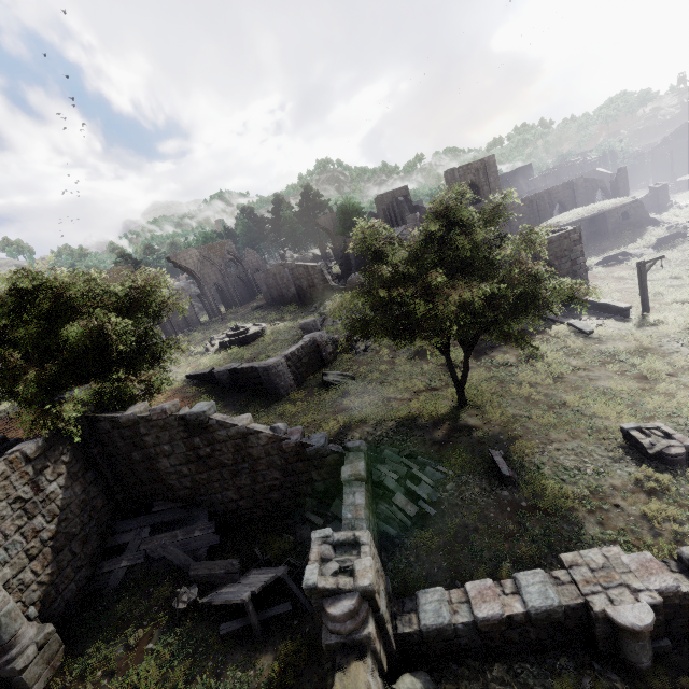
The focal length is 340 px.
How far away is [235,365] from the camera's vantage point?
966 inches

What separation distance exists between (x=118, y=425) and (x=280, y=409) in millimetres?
9525

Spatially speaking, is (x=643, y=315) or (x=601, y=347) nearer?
(x=601, y=347)

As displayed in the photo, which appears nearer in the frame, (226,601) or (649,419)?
(226,601)

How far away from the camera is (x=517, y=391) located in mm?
16891

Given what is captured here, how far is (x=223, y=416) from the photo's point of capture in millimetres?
12383

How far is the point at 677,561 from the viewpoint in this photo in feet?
24.2

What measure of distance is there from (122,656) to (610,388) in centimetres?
1998

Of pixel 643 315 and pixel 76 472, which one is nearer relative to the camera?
pixel 76 472

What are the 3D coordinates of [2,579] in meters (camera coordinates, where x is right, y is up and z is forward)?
(-8.70, -5.99, 8.77)

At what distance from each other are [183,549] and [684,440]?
17.0 m

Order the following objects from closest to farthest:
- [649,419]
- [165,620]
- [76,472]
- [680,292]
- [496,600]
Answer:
1. [496,600]
2. [165,620]
3. [76,472]
4. [649,419]
5. [680,292]

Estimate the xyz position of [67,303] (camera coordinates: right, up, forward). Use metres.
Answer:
(-10.35, 1.55, 12.87)

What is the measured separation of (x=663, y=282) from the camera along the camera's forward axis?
84.3 ft

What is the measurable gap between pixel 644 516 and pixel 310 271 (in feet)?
124

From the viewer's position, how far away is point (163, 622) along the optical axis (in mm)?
9492

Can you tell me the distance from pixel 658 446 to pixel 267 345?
27959 millimetres

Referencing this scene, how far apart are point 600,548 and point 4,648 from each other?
14270 millimetres

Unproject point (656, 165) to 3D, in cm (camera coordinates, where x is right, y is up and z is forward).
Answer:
(6186, 3558, 6838)

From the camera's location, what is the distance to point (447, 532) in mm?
10758

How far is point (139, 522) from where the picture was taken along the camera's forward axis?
12.4 m

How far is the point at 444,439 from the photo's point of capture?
1459 centimetres

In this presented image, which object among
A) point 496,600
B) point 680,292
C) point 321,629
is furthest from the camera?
point 680,292
